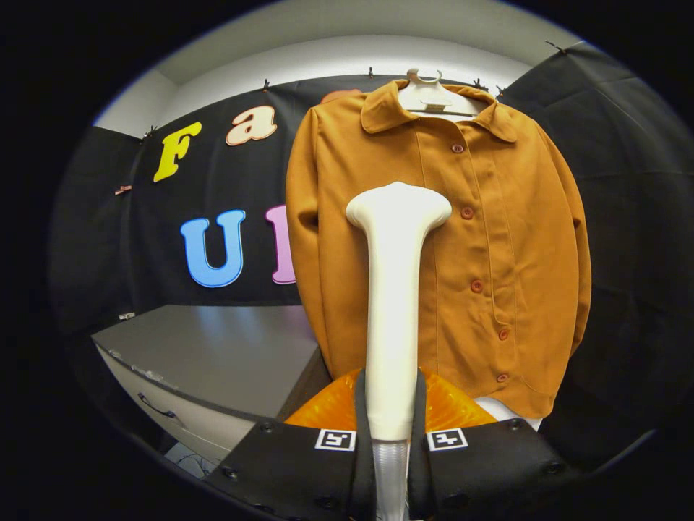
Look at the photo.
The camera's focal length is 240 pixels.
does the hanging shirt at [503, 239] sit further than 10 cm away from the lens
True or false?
true

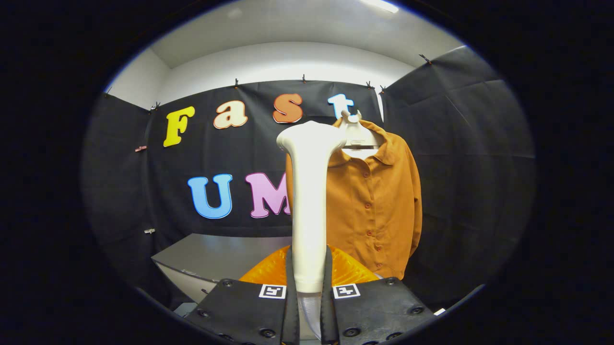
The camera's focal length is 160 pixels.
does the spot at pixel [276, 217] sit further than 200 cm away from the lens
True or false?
false

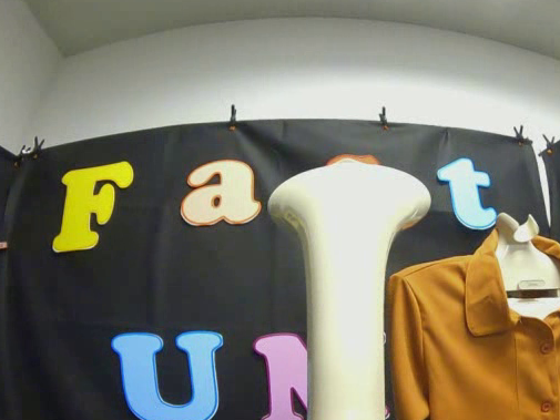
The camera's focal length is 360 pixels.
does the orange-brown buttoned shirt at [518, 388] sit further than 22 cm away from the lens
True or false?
true

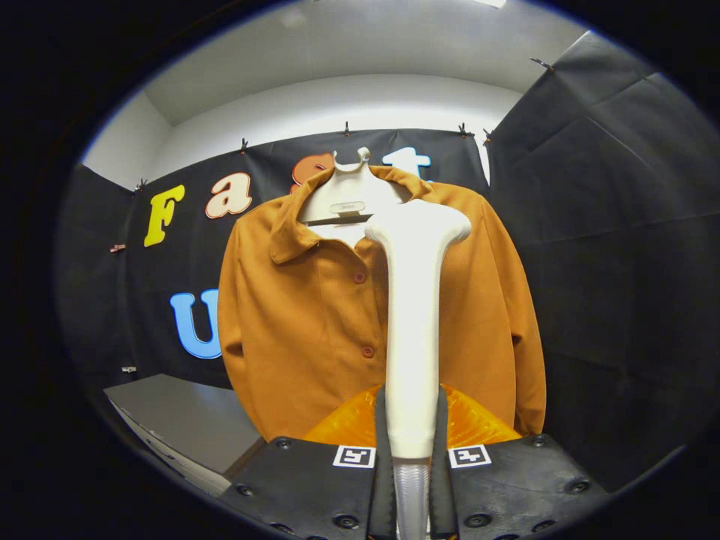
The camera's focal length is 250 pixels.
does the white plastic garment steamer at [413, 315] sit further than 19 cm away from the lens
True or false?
false

